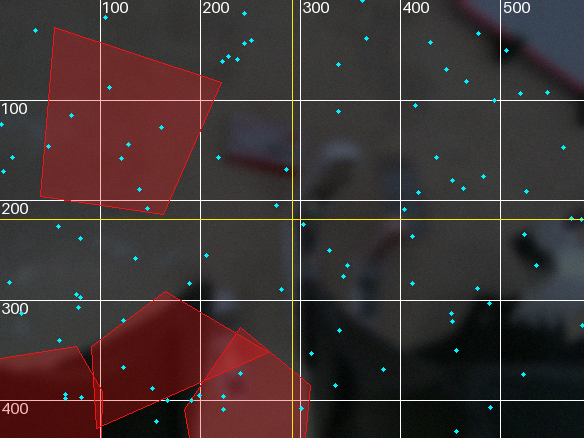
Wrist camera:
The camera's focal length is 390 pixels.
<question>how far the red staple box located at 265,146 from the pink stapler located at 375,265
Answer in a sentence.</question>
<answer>Measured in 3D, the distance from the red staple box located at 265,146 to the pink stapler located at 375,265 is 15.0 centimetres.</answer>
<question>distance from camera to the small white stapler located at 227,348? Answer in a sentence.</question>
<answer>Measured from the camera, the small white stapler located at 227,348 is 31.3 centimetres away.</answer>
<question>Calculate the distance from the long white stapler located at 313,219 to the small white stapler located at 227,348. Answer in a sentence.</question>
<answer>A string stretched from the long white stapler located at 313,219 to the small white stapler located at 227,348 would measure 12.6 centimetres.</answer>
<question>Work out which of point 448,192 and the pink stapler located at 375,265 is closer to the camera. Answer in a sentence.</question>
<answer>Measured from the camera, the closer of point 448,192 and the pink stapler located at 375,265 is the pink stapler located at 375,265.</answer>
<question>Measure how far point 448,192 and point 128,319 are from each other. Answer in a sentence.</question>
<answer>A string stretched from point 448,192 to point 128,319 would measure 34.5 centimetres.</answer>
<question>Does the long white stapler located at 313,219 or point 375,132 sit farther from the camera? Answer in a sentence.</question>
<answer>Of the long white stapler located at 313,219 and point 375,132, the more distant from the viewpoint is point 375,132.</answer>
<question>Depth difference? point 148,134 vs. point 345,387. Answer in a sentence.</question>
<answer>In this image, point 148,134 is behind point 345,387 by roughly 27.2 centimetres.</answer>
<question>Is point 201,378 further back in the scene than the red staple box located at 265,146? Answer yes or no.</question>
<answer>no</answer>
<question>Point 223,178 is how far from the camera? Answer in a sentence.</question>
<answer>From where the picture was taken, point 223,178 is about 35.5 centimetres away.</answer>
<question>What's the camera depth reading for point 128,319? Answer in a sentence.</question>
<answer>In this image, the depth of point 128,319 is roughly 31.3 centimetres.</answer>
